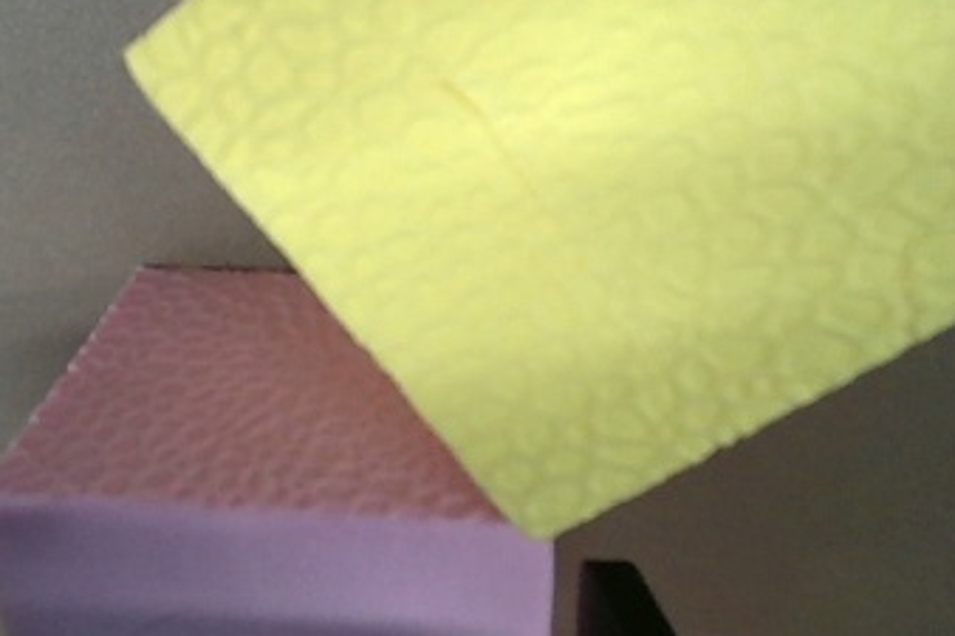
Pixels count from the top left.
Does a push to the left in the image carry the yellow block at column 659, row 89 toward or away from the pink block at column 275, row 620?
1: away from
2: toward
Answer: 2
For a viewer looking at a mirror reflection of this photo, which item sits on the right-hand side, the yellow block at column 659, row 89 or the pink block at column 275, row 620?
1: the yellow block
2: the pink block
Answer: 2
